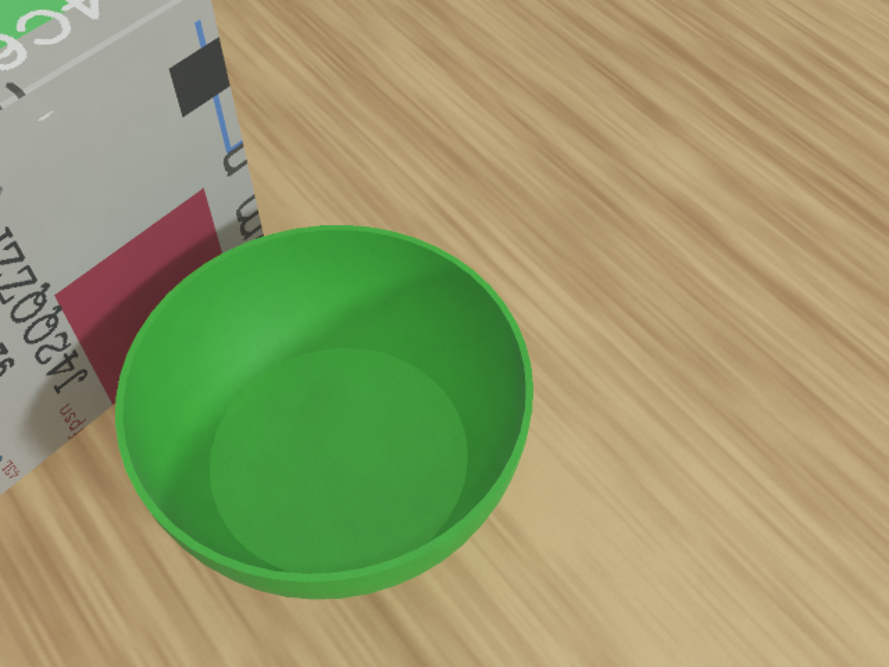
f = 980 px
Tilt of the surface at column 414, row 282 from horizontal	76°
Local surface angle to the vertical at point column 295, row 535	90°
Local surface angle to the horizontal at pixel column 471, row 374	61°
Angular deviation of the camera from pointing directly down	35°
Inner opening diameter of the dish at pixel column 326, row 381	4 inches
